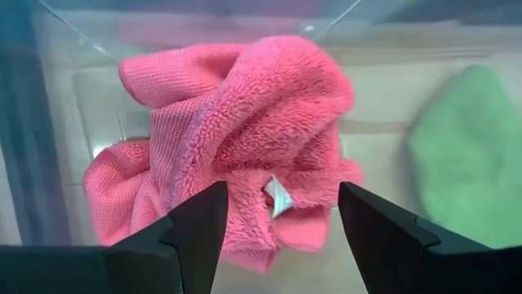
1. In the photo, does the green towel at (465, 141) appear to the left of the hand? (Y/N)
N
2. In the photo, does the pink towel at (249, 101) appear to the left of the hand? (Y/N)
Y
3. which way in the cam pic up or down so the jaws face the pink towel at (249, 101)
up
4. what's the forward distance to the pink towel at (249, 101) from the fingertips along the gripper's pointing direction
27 mm
